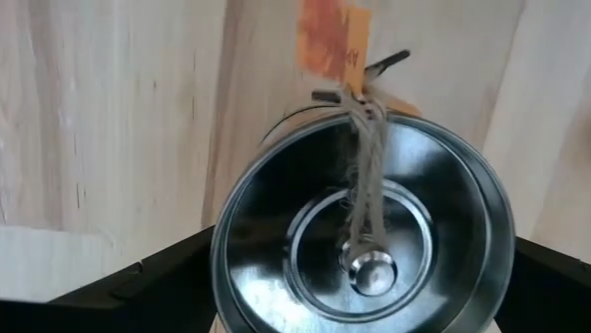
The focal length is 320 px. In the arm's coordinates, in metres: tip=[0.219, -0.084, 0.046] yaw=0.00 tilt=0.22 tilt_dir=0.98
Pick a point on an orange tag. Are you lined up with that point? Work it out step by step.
Orange tag: pixel (329, 36)
Spot straight below the gripper: (352, 239)
Gap right in the image ≈ 0.000 m
Gap up in the image ≈ 0.079 m
Image right, in the arm's axes = (cos(yaw), sin(yaw)) = (cos(0.00), sin(0.00)) = (1.000, 0.000)
Image up, in the arm's axes = (-sin(yaw), cos(yaw)) = (0.000, 1.000)
Move = gap right · image right + gap up · image up = 0.000 · (1.000, 0.000) + 0.079 · (0.000, 1.000) = (0.000, 0.079) m
Target = tip + move = (0.219, -0.084) + (0.000, 0.079) = (0.219, -0.005) m
Length of the move = √(0.000² + 0.079²) = 0.079 m
Lined up (within 0.02 m)? 0.079 ≥ 0.02, so no
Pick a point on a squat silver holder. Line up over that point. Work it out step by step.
Squat silver holder: pixel (364, 249)
Spot straight below the gripper: (352, 239)
Gap right in the image ≈ -0.004 m
Gap up in the image ≈ 0.009 m, ignoring height (the point only appears below the landing spot because of the viewpoint)
Image right, in the arm's axes = (cos(yaw), sin(yaw)) = (cos(0.00), sin(0.00)) = (1.000, 0.000)
Image up, in the arm's axes = (-sin(yaw), cos(yaw)) = (0.000, 1.000)
Move = gap right · image right + gap up · image up = -0.004 · (1.000, 0.000) + 0.009 · (0.000, 1.000) = (-0.004, 0.009) m
Target = tip + move = (0.219, -0.084) + (-0.004, 0.009) = (0.215, -0.075) m
Length of the move = √((-0.004)² + 0.009²) = 0.010 m
Already lined up (within 0.02 m)? 0.010 < 0.02, so yes
